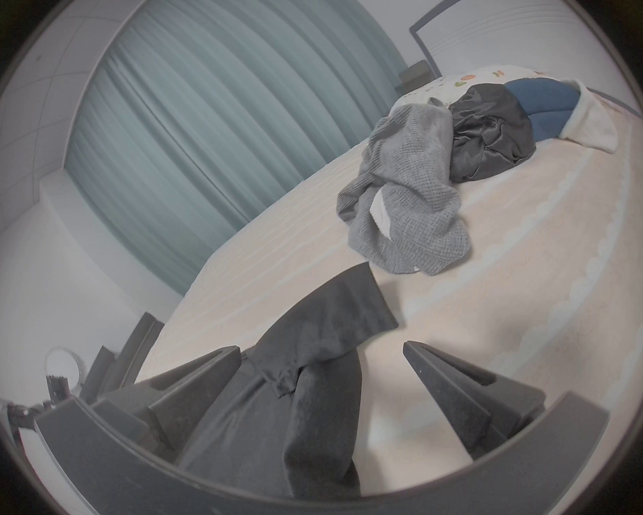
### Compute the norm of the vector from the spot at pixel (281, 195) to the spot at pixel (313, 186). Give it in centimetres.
69.8cm.

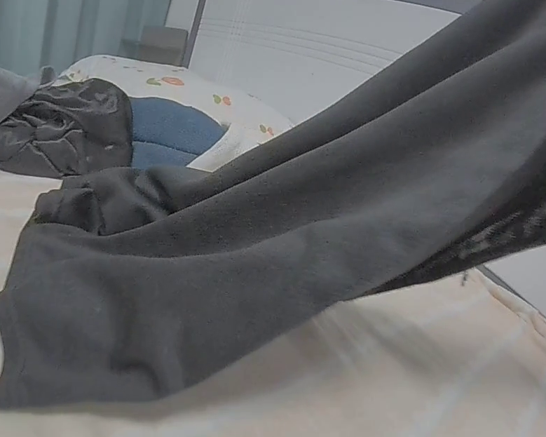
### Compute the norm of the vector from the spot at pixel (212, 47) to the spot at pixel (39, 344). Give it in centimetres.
124.8cm.

